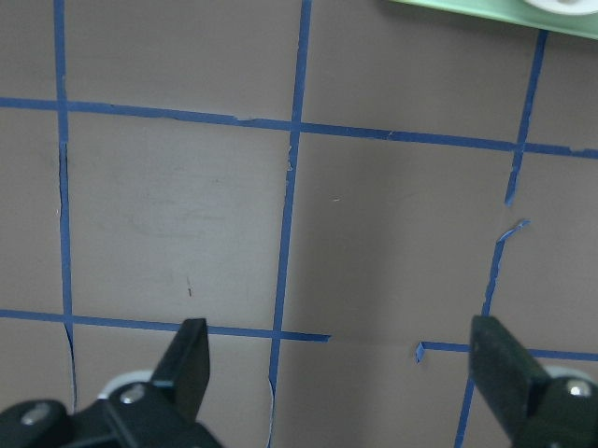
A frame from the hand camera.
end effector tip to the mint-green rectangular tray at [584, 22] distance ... 44.9 centimetres
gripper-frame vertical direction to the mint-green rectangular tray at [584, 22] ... up
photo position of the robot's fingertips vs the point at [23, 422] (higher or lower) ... higher
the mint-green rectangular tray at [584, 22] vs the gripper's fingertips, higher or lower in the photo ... higher
